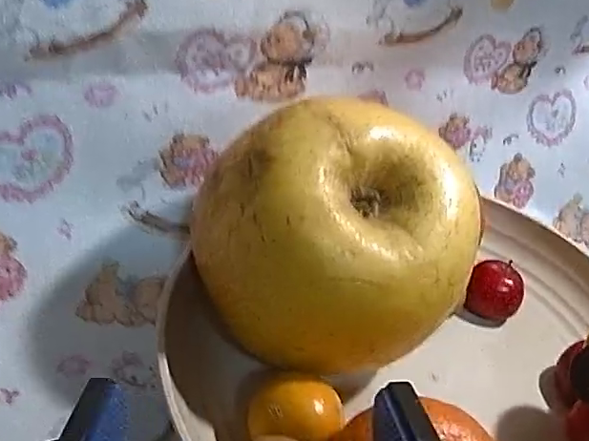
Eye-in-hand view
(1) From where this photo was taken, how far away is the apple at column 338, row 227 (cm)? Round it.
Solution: 15 cm, roughly.
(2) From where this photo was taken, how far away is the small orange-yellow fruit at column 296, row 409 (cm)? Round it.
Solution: 16 cm, roughly.
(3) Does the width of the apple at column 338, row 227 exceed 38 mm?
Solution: Yes
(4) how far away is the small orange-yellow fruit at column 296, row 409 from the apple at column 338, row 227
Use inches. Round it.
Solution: That's roughly 2 in.
